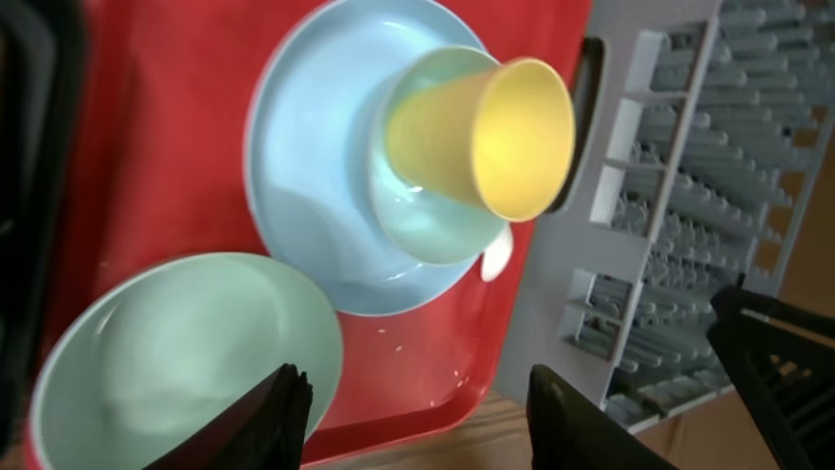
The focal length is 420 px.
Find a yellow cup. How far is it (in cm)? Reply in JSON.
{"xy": [491, 142], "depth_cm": 25.6}
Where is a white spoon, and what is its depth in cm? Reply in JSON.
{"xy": [497, 256], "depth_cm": 33.8}
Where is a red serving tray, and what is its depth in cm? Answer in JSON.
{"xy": [154, 200], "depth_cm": 19.0}
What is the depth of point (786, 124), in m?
0.549
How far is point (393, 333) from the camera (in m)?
0.297
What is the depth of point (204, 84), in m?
0.192
